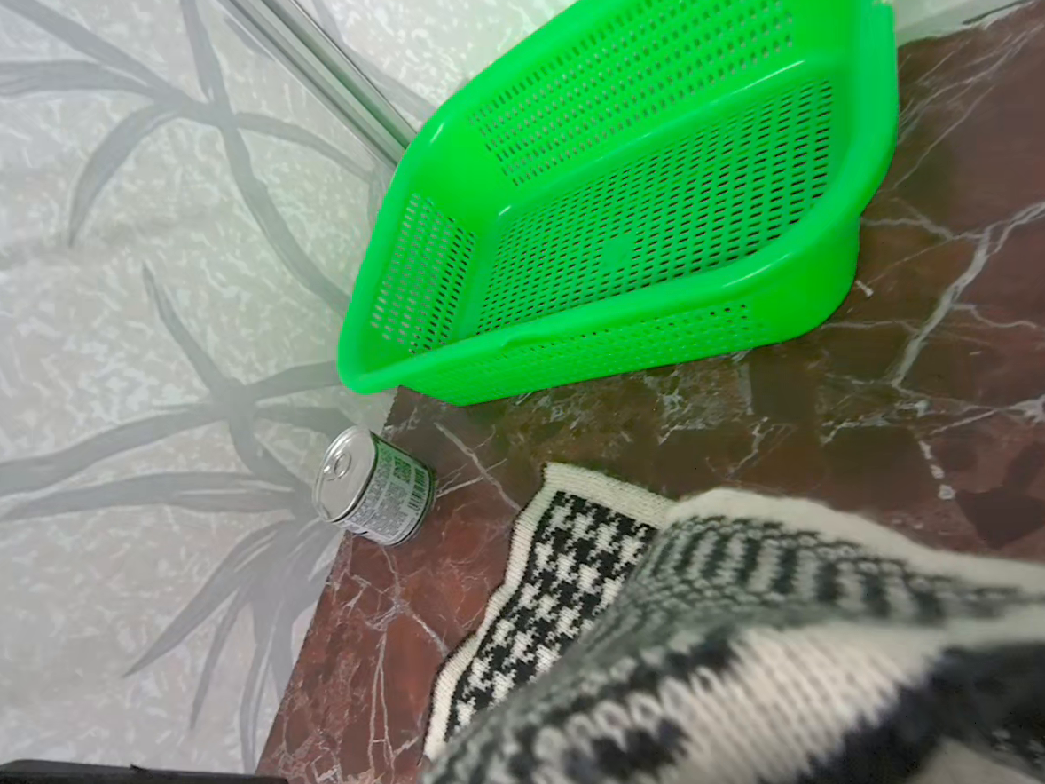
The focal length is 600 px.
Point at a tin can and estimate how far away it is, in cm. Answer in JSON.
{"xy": [372, 482], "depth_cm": 44.0}
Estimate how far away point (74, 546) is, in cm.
45.0
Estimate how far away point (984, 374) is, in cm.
25.9
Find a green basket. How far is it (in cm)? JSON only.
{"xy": [620, 219], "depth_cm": 44.6}
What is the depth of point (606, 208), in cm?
46.3
